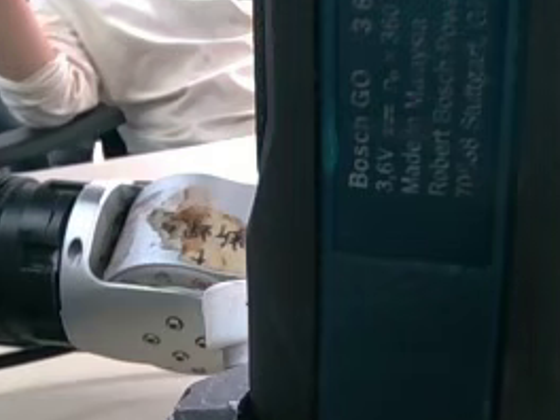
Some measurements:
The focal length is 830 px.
What's the length of the vector from the electric screwdriver at pixel (467, 213) to pixel (28, 278)?
a) 37.0 cm
b) 22.8 cm
b
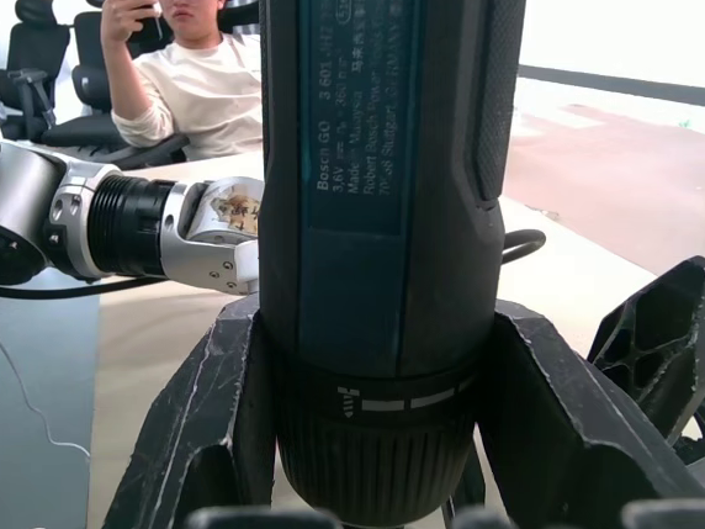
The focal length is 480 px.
What's the length of the vector from pixel (218, 363) to the person at pixel (207, 77)?
a) 200.8 cm
b) 349.8 cm
c) 115.2 cm
d) 66.1 cm
c
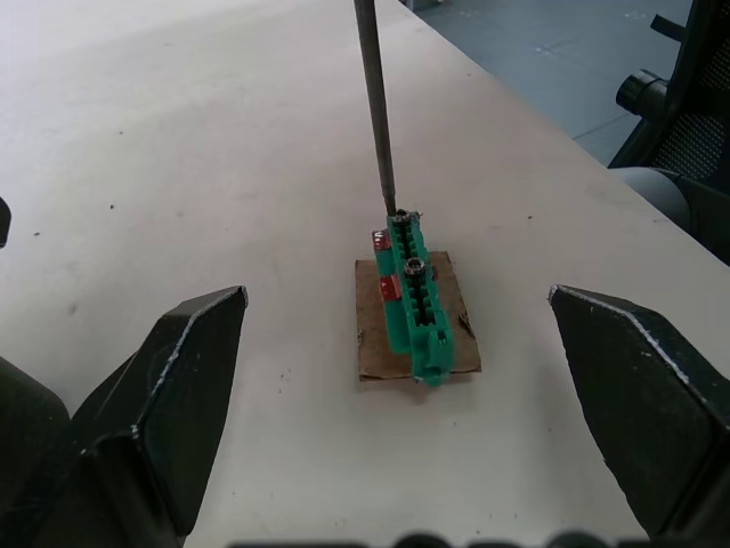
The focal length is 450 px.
What's the length of the vector from the brown card at pixel (383, 356) to the green block at pixel (416, 299)?
1.8 cm.
